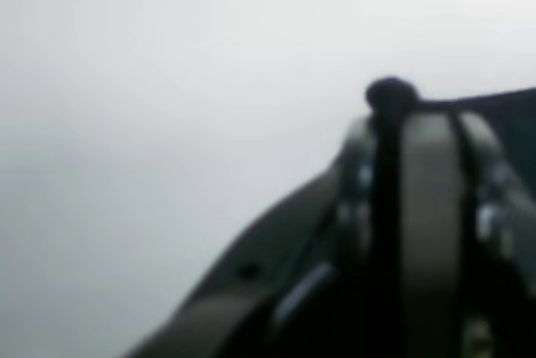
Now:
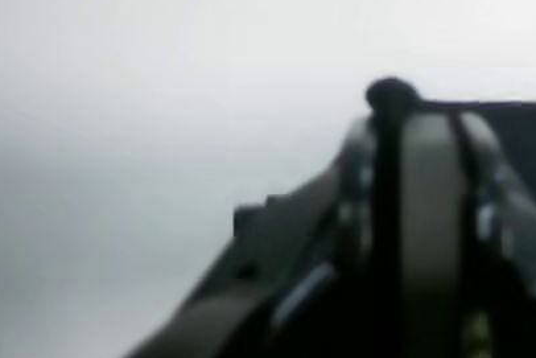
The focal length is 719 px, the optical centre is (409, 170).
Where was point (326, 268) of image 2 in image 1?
on the gripper
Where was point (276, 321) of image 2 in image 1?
on the gripper
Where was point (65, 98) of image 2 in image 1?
[76, 349]
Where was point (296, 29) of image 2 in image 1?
hidden
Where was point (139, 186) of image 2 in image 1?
out of view
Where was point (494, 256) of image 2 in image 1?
on the gripper
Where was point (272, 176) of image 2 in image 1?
out of view
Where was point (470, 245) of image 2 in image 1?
on the gripper
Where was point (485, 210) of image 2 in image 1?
on the gripper
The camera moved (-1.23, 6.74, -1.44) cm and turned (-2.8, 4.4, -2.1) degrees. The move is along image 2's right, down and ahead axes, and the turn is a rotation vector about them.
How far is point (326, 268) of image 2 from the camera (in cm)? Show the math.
In image 1: it moves with the camera, so can't triangulate
Estimated depth ≈ 9.0 cm
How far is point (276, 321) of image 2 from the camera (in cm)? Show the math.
In image 1: it moves with the camera, so can't triangulate
Estimated depth ≈ 8.0 cm
